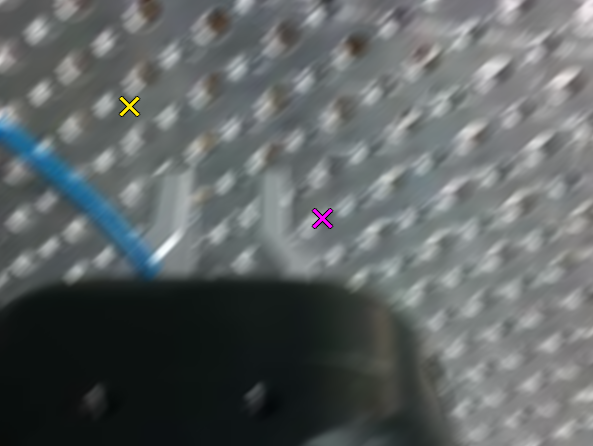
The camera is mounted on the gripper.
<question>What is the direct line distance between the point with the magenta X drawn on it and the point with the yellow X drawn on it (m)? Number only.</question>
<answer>0.072</answer>
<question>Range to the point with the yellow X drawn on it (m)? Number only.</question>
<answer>0.222</answer>
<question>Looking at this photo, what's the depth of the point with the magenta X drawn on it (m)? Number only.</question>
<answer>0.241</answer>
